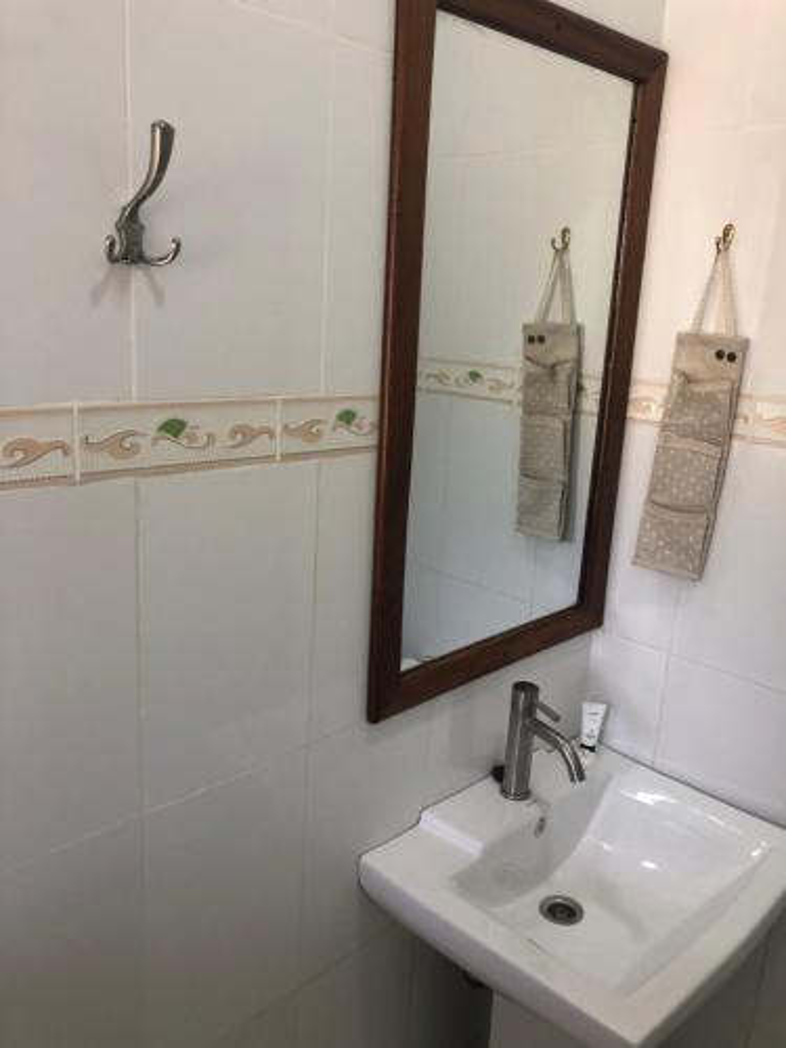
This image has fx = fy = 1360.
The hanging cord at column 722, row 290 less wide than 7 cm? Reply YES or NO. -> YES
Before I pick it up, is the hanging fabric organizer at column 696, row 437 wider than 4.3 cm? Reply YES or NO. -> YES
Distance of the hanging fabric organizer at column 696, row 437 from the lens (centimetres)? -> 195 cm
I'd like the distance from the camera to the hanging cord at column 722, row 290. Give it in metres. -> 1.93 m
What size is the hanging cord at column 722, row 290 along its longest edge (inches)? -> 6 in
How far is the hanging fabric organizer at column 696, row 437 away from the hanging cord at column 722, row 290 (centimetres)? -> 21 cm
